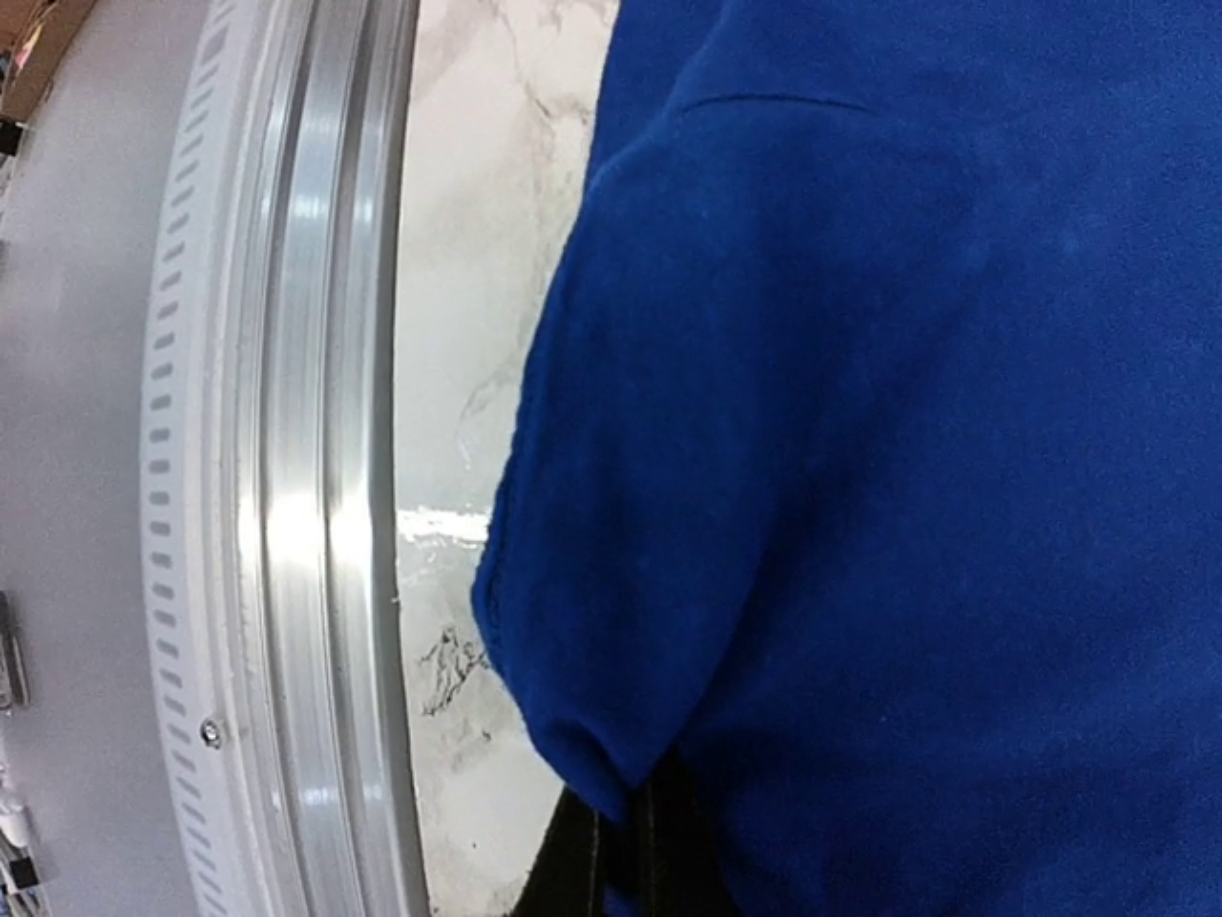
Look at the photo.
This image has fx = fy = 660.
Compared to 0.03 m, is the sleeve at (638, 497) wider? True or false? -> true
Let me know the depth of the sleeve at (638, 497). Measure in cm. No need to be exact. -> 10 cm
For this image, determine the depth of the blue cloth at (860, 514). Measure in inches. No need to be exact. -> 4 in
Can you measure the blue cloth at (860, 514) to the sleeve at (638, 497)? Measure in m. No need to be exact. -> 0.03 m
